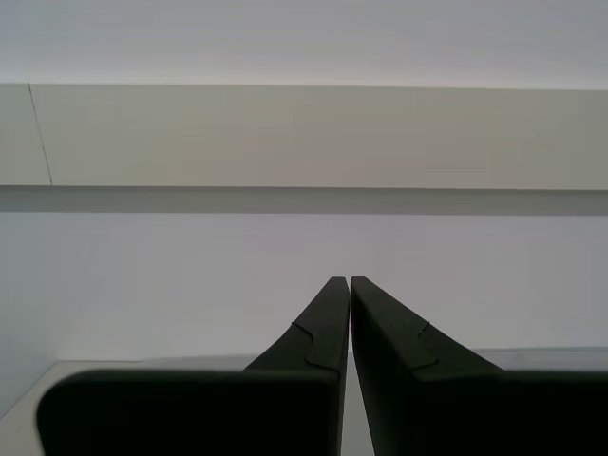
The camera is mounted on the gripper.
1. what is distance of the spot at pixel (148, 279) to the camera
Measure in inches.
21.6 inches.
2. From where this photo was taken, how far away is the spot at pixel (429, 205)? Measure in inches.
20.9 inches.
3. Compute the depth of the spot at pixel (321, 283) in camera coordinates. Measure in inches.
22.2 inches.
